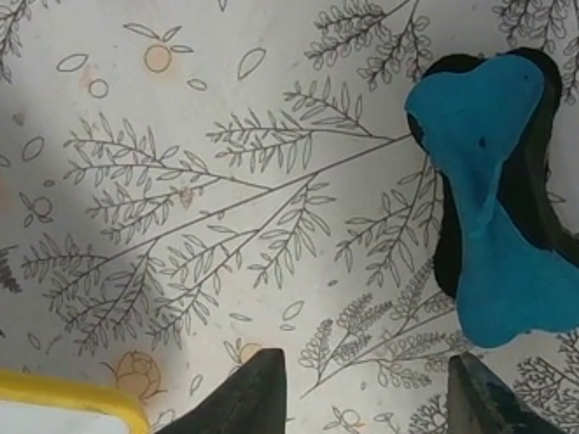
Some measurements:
Which is more close to camera, the spot at <555, 293> or the spot at <322, 405>?

spot at <555, 293>

The spot at <520, 88> is less than 0.44 meters from camera, true?

Yes.

Does the spot at <105, 139> lie beyond 0.14 meters of the camera?

Yes.

Which one is less deep in the scene, the spot at <466, 247> or the spot at <16, 345>?

spot at <466, 247>

Measure the spot at <105, 139> to the spot at <93, 207>, straight line. Report lengths in metres.

0.023

What's the camera depth reading for the spot at <93, 207>, in metres?

0.252

